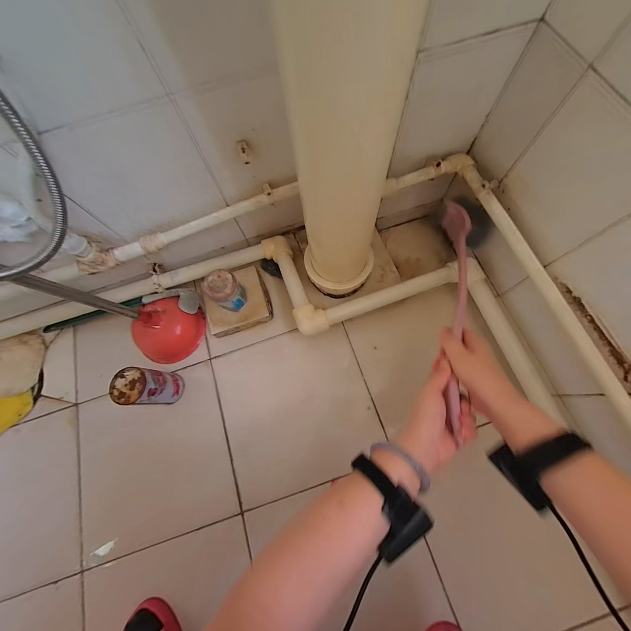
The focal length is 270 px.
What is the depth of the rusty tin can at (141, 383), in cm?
51.1
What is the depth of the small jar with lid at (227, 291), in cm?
53.8
